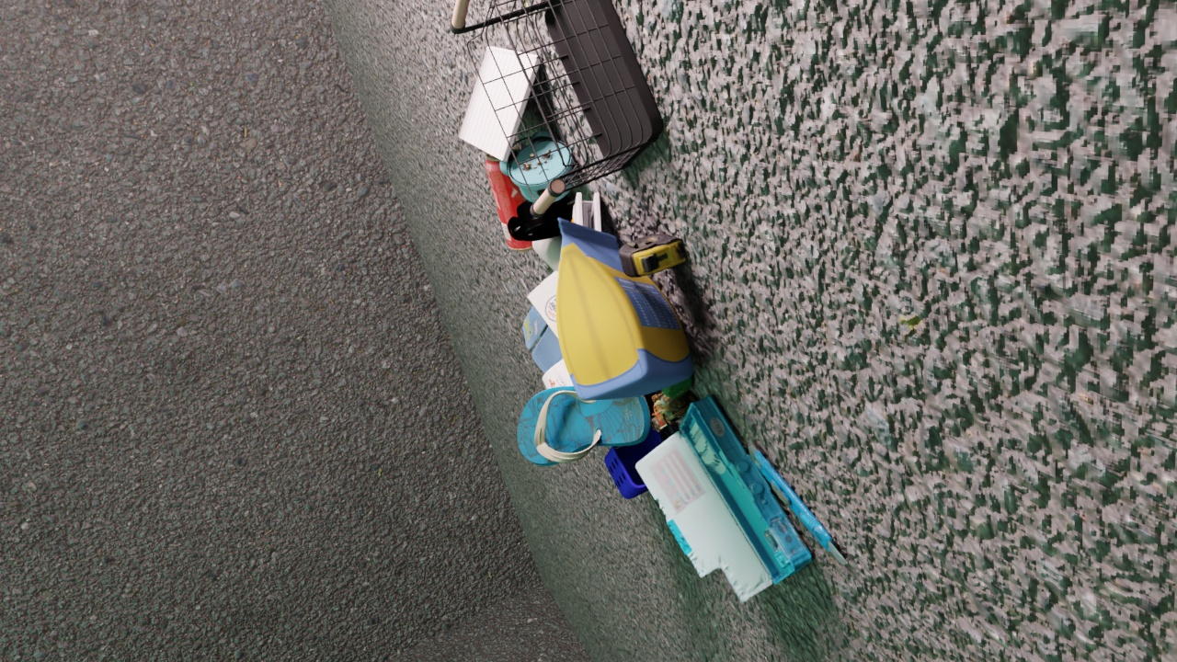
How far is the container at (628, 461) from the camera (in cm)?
129.4
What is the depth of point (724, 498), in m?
1.013
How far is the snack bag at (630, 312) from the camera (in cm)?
99.1
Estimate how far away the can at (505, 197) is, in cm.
136.9
